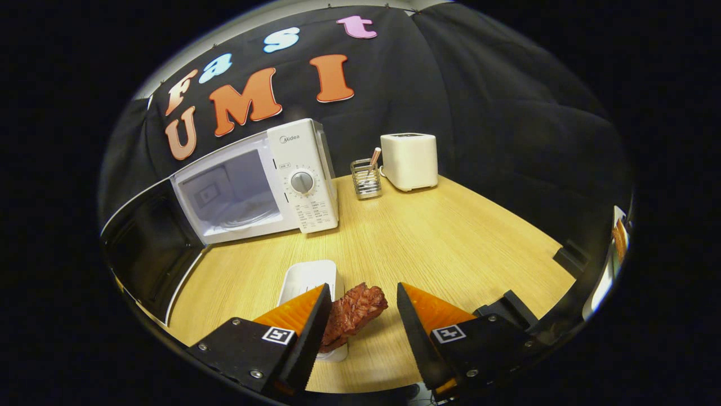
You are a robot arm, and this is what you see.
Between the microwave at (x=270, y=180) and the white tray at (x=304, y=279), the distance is 211 mm.
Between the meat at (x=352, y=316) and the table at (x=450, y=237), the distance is 228 mm.
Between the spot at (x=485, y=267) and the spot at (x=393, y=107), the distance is 724 mm.
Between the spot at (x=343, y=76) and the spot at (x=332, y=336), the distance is 837 mm.
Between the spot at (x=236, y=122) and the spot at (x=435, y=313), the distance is 882 mm.
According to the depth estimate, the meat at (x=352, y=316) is 115 mm from the camera.
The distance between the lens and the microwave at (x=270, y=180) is 303 mm.
